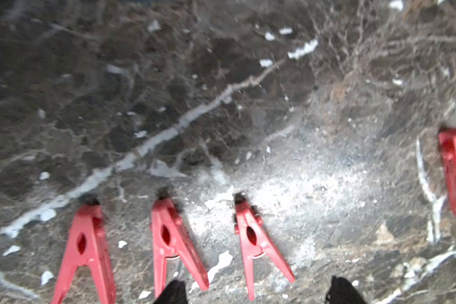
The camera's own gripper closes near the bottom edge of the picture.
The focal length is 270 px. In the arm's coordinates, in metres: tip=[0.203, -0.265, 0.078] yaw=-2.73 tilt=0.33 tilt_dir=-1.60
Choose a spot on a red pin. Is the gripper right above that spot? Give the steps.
Red pin: at (256, 243)
Spot straight below the gripper: (239, 217)
Offset right in the image ≈ 0.009 m
Offset up in the image ≈ -0.016 m
Image right, in the arm's axes = (cos(yaw), sin(yaw)) = (cos(-2.73), sin(-2.73)) = (-0.916, -0.400)
Image up, in the arm's axes = (-sin(yaw), cos(yaw)) = (0.400, -0.916)
Move = offset right · image right + offset up · image up = 0.009 · (-0.916, -0.400) + (-0.016) · (0.400, -0.916) = (-0.015, 0.011) m
New position = tip + move = (0.203, -0.265) + (-0.015, 0.011) = (0.188, -0.254) m
Length of the move = √((-0.015)² + 0.011²) = 0.019 m
Lined up (within 0.02 m)? 0.019 < 0.02, so yes
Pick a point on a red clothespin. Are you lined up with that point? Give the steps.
Red clothespin: at (86, 251)
Spot straight below the gripper: (239, 217)
Offset right in the image ≈ -0.081 m
Offset up in the image ≈ -0.013 m
Image right, in the arm's axes = (cos(yaw), sin(yaw)) = (cos(-2.73), sin(-2.73)) = (-0.916, -0.400)
Image up, in the arm's axes = (-sin(yaw), cos(yaw)) = (0.400, -0.916)
Move = offset right · image right + offset up · image up = -0.081 · (-0.916, -0.400) + (-0.013) · (0.400, -0.916) = (0.069, 0.044) m
New position = tip + move = (0.203, -0.265) + (0.069, 0.044) = (0.272, -0.221) m
Length of the move = √(0.069² + 0.044²) = 0.082 m
Lined up (within 0.02 m)? 0.082 ≥ 0.02, so no
